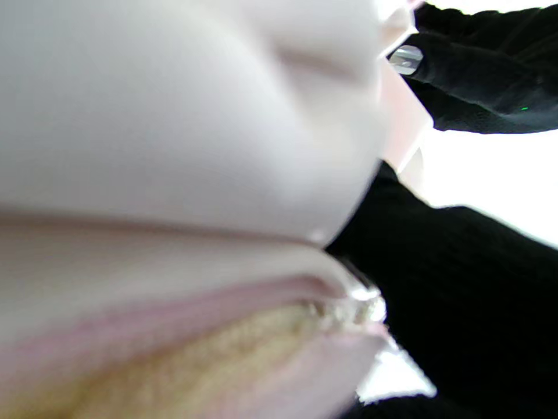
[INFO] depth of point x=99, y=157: 0.059 metres
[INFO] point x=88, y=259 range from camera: 0.060 metres
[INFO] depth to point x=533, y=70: 0.183 metres
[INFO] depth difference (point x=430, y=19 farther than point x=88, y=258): 0.190 metres
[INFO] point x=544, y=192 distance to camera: 0.654 metres
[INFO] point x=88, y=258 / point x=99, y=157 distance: 0.020 metres
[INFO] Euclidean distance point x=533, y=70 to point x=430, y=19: 0.098 metres
